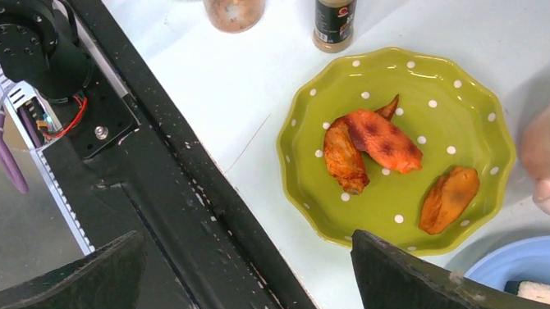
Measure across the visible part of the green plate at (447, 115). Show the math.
Physical span ≈ 18.9 cm
Opposite edges: (283, 127), (507, 176)
Span in the image = √((507 - 283)² + (176 - 127)²) = 229 px
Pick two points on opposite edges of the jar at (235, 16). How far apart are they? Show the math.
Physical span ≈ 5.8 cm
Opposite edges: (208, 16), (261, 16)
Span in the image = 261 - 208 = 53 px
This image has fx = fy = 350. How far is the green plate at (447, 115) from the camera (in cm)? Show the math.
Depth = focal length × physical span / span in the image = 350 × 18.9 / 229 = 28.9 cm
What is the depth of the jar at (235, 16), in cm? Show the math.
Depth = focal length × physical span / span in the image = 350 × 5.8 / 53 = 38.3 cm
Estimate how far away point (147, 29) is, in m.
0.408
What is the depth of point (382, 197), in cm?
31.1
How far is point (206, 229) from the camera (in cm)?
33.9
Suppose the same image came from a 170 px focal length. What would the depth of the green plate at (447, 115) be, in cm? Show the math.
Depth = focal length × physical span / span in the image = 170 × 18.9 / 229 = 14.0 cm
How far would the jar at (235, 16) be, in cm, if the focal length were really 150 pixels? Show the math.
Depth = focal length × physical span / span in the image = 150 × 5.8 / 53 = 16.4 cm
